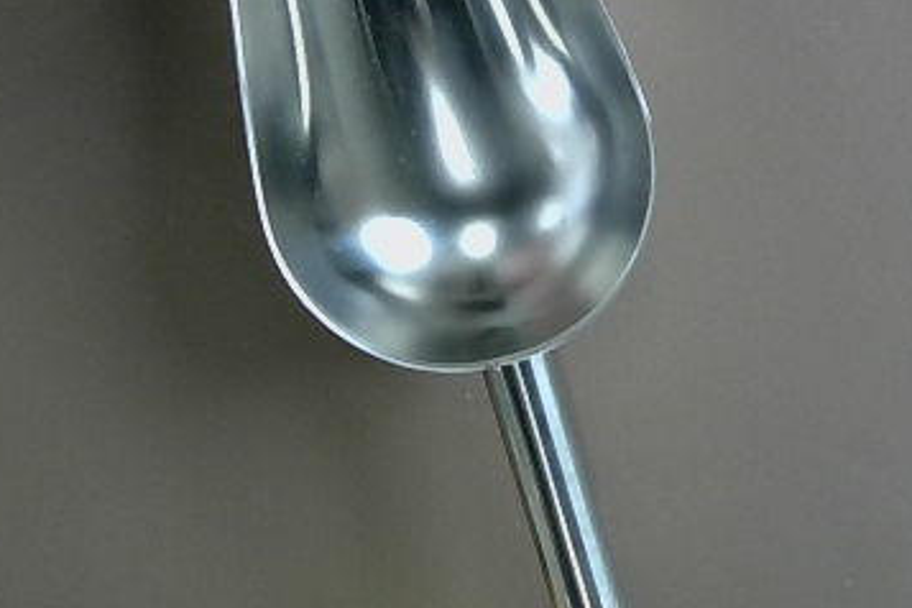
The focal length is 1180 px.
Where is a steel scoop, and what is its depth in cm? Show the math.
Position in the image: (430, 134)
Opposite edges: (283, 272), (652, 202)
Apparent size = √((652 - 283)² + (272 - 202)²) = 376 px
True size ≈ 9.1 cm
Distance from the camera = focal length × true size / apparent size = 1180 × 9.1 / 376 = 28.6 cm
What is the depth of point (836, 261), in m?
0.343
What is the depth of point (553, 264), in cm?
30.4
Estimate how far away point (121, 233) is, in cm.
32.6
